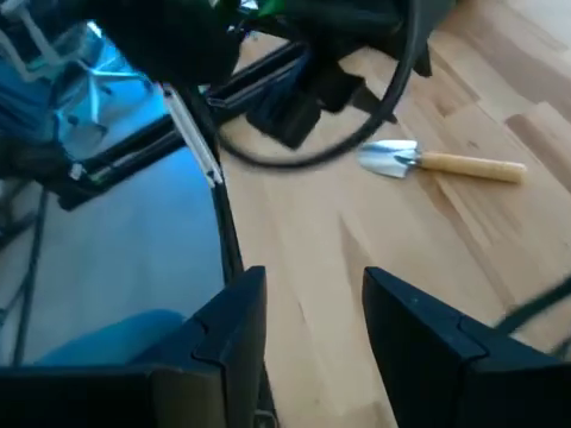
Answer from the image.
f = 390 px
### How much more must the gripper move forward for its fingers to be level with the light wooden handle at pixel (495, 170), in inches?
10.0 in.

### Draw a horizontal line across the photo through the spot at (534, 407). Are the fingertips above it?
Yes.

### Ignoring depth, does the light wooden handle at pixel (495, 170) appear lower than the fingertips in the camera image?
No.

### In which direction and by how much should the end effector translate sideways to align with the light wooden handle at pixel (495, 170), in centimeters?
Right by 18.5 cm.

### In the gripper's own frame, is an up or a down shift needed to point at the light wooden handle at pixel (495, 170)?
Down.

